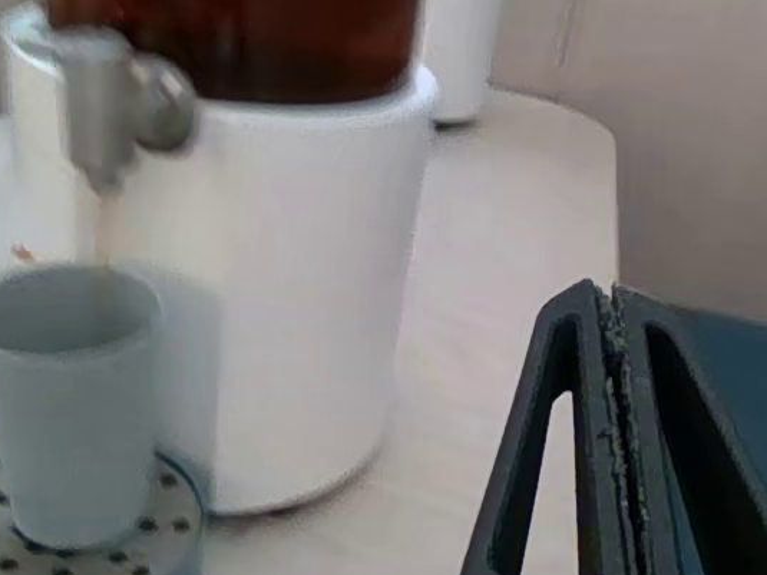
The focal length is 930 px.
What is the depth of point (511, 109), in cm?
131.8
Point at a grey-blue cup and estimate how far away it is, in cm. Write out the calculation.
Position in the image: (59, 320)
Endpoints: (49, 265), (117, 539)
Size in the image = sqrt((117 - 49)**2 + (539 - 265)**2) = 282 px
Real size ~ 12.7 cm
Depth = focal length * real size / size in the image = 930 * 12.7 / 282 = 41.9 cm
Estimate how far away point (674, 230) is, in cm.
151.1
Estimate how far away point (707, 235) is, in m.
1.508
